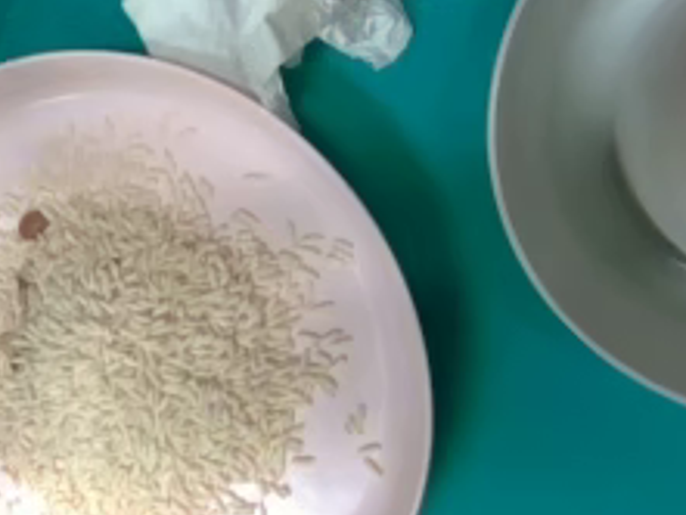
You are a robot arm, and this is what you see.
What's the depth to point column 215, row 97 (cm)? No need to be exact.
26
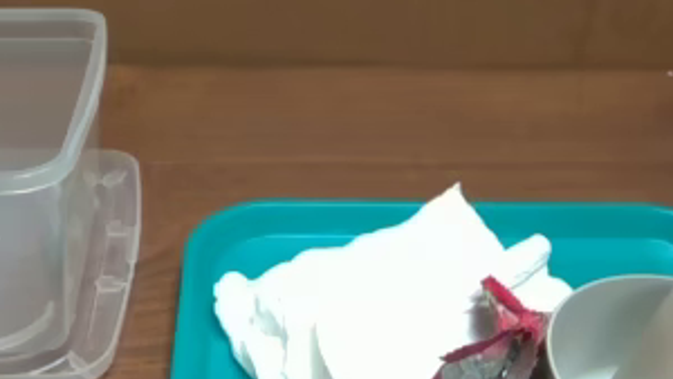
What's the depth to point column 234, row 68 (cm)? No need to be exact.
59
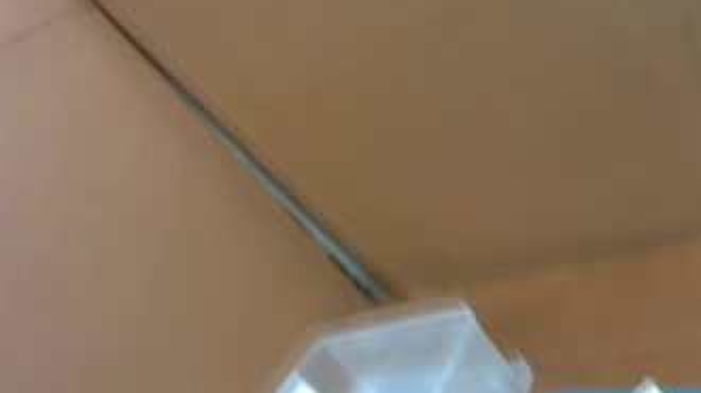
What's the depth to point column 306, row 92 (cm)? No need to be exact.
92
